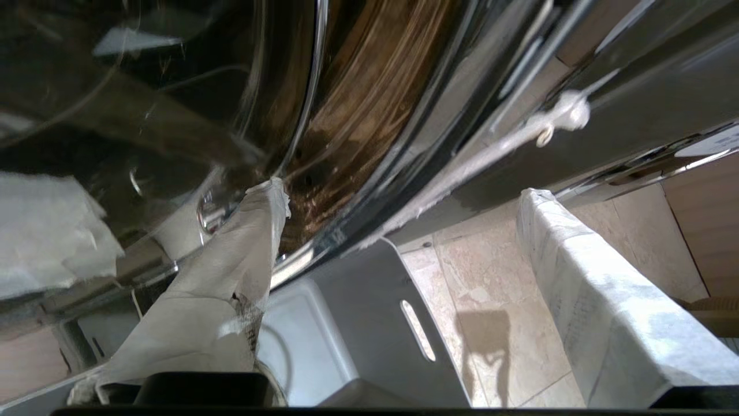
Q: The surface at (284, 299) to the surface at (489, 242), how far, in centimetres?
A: Approx. 46.9 cm.
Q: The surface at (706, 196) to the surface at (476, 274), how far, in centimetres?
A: Approx. 83.5 cm.
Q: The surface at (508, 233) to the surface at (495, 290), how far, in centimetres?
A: Approx. 14.5 cm.
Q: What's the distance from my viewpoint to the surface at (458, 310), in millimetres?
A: Approx. 762 mm.
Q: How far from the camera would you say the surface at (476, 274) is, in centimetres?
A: Approx. 80.5 cm.
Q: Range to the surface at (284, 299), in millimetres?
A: Approx. 619 mm.
